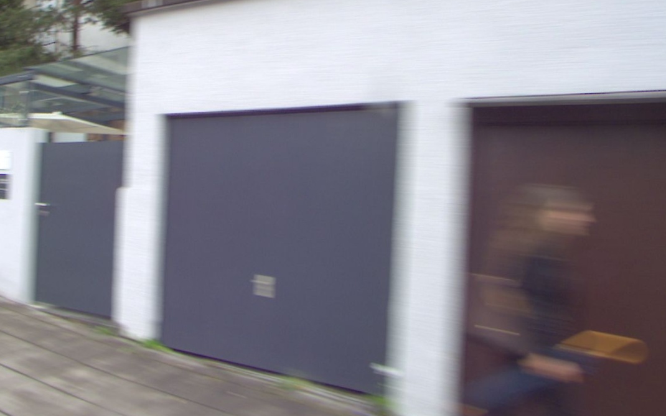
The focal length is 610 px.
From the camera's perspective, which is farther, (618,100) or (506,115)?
(506,115)

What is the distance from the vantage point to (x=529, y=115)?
4167 mm

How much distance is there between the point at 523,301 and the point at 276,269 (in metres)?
2.16

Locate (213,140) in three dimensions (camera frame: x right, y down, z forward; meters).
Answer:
(-1.03, -0.56, 5.21)

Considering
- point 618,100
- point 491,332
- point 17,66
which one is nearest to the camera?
point 491,332

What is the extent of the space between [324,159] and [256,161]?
632mm

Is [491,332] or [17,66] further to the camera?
[17,66]

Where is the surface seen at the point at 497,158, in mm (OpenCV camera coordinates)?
(1059, -314, 4284)

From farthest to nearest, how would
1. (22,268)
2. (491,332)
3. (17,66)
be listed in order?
(17,66), (22,268), (491,332)

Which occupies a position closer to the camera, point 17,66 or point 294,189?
point 294,189

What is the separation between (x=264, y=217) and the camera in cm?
496

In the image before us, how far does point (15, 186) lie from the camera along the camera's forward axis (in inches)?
246

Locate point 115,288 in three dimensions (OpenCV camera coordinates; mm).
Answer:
(-2091, 749, 5680)

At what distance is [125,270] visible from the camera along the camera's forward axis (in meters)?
5.52

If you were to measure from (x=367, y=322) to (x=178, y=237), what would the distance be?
6.15 feet

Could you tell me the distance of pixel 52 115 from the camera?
803 cm

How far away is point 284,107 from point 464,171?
1.45 meters

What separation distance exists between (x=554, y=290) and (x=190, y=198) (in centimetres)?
311

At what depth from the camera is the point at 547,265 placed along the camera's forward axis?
326 centimetres

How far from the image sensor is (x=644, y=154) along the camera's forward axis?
3980 mm

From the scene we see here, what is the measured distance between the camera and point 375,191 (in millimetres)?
4532

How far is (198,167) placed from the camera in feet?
17.2

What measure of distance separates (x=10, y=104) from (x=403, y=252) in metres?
5.73
